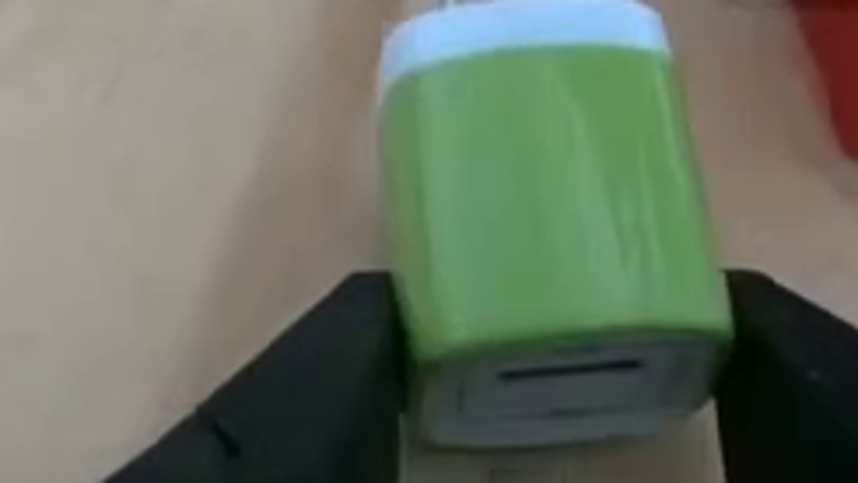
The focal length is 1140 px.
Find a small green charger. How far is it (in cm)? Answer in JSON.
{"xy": [544, 204], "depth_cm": 9.3}
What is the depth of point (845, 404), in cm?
7.6
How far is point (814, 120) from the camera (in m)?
0.137
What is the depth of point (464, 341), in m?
0.089
